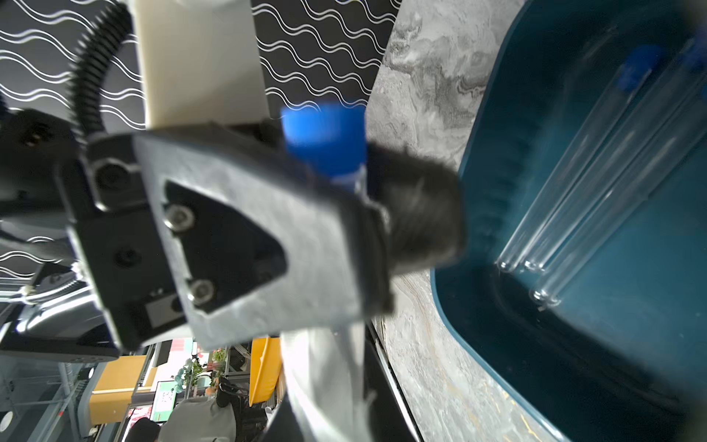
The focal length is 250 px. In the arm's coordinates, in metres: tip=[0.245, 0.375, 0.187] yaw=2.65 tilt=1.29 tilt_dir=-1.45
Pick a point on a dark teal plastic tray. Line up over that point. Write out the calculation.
Dark teal plastic tray: pixel (631, 363)
Going straight down, the gripper lands at: (577, 353)
Offset right in the image ≈ 0.024 m
Offset up in the image ≈ -0.004 m
Image right, in the arm's axes = (cos(yaw), sin(yaw)) = (cos(2.65), sin(2.65)) = (-0.882, 0.472)
Image up, in the arm's axes = (-sin(yaw), cos(yaw)) = (-0.472, -0.882)
Move = offset right × image right + offset up × image up = 0.024 × (-0.882, 0.472) + (-0.004) × (-0.472, -0.882) = (-0.019, 0.015) m
Goal = tip + move = (0.245, 0.375) + (-0.019, 0.015) = (0.226, 0.390) m
Length of the move = √((-0.019)² + 0.015²) = 0.024 m
Lined up before the move (within 0.02 m)? 0.024 ≥ 0.02, so no
